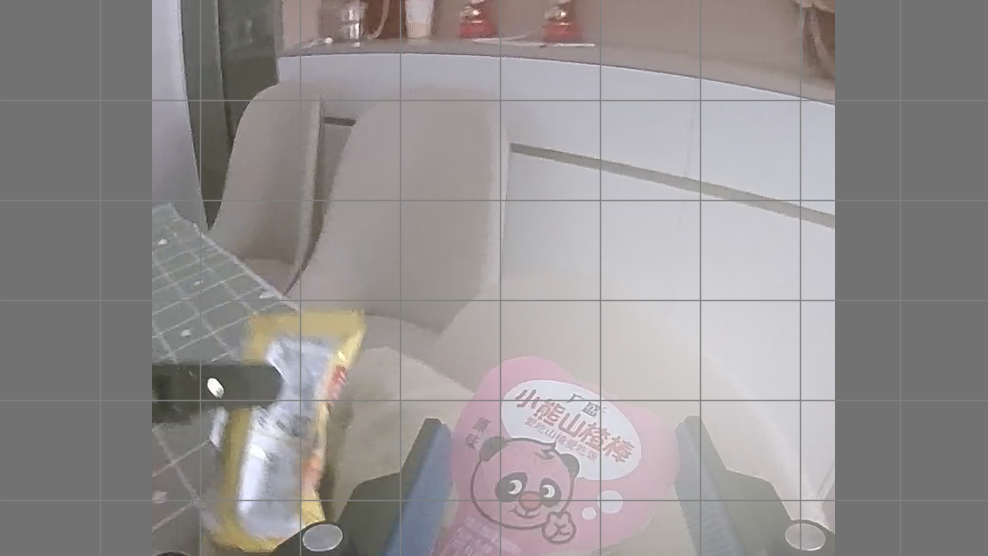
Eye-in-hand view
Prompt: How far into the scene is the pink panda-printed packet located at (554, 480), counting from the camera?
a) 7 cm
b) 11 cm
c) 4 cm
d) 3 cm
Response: b)

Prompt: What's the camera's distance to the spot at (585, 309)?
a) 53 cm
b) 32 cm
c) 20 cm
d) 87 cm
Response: b)

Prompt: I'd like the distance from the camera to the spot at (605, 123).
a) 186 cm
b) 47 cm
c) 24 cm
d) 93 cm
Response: d)

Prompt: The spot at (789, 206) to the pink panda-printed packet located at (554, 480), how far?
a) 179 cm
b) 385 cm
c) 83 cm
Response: c)

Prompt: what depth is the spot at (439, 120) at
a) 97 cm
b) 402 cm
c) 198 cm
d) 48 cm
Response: a)

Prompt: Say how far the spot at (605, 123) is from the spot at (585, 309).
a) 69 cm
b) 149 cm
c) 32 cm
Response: a)

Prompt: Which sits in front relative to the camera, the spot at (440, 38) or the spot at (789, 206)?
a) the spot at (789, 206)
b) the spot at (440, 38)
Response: a)

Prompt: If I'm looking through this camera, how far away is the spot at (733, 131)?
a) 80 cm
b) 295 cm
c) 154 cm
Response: a)

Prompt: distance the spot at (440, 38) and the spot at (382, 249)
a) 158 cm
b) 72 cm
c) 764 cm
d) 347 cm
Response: b)

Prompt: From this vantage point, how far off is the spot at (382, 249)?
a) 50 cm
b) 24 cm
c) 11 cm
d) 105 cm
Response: d)

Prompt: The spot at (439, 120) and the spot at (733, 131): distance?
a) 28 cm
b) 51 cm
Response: b)

